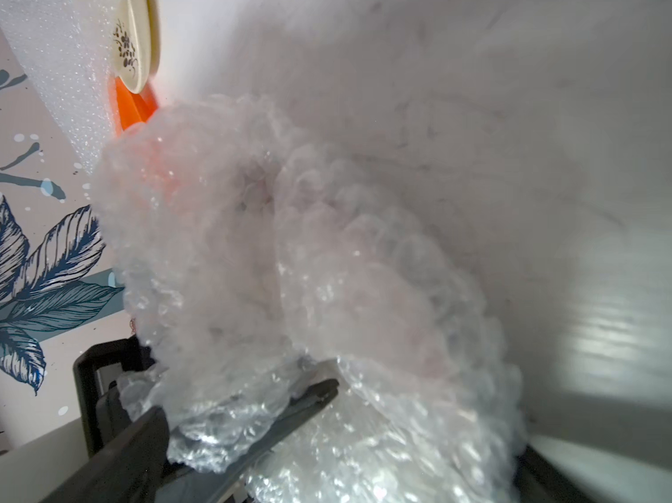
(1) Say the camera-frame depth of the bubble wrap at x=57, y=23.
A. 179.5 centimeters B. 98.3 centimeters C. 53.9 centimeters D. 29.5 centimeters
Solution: D
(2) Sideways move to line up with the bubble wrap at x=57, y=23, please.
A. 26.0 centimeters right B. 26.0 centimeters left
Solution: B
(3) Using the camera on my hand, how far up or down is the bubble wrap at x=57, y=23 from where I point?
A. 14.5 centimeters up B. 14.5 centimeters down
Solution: A
